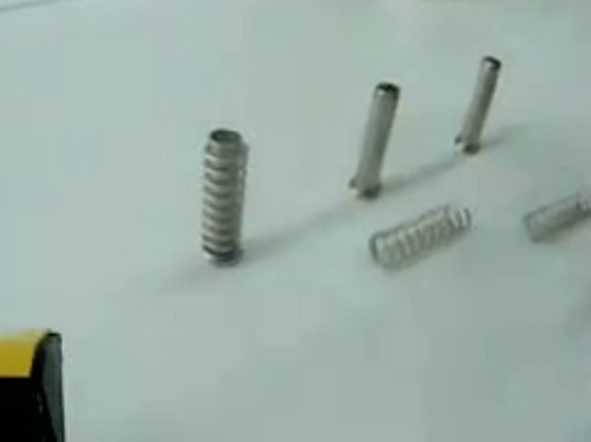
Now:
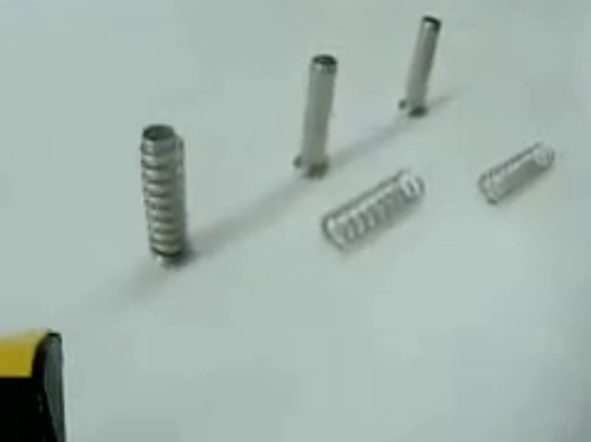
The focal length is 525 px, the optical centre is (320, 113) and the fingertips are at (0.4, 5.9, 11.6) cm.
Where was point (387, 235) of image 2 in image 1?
[432, 261]
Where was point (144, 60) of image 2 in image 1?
[210, 72]
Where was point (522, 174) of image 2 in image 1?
[567, 216]
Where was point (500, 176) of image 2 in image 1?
[545, 216]
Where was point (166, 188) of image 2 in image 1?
[227, 190]
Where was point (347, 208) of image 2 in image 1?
[396, 231]
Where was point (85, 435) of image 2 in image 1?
[95, 434]
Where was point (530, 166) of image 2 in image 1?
[575, 210]
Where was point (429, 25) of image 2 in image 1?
[489, 66]
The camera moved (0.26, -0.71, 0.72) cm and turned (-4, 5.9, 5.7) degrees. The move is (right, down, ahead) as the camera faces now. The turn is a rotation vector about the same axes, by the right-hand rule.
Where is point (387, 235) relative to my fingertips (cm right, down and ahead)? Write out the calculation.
Same point in image 1: (432, 261)
Lens distortion: too large to triangulate
Depth: about 22.0 cm
Right of the camera: about 2.9 cm
Down from the camera: about 5.3 cm
Offset = (right, down, depth) - fingertips = (2.9, 5.3, 22.0) - (0.4, 5.9, 11.6) = (2.5, -0.6, 10.4) cm
Would the fingertips close on that exact spot? no
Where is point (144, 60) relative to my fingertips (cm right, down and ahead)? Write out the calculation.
Same point in image 1: (210, 72)
Lens distortion: too large to triangulate
Depth: about 32.8 cm
Right of the camera: about -11.5 cm
Down from the camera: about -3.4 cm
Offset = (right, down, depth) - fingertips = (-11.5, -3.4, 32.8) - (0.4, 5.9, 11.6) = (-11.9, -9.3, 21.2) cm
Would the fingertips close on that exact spot? no
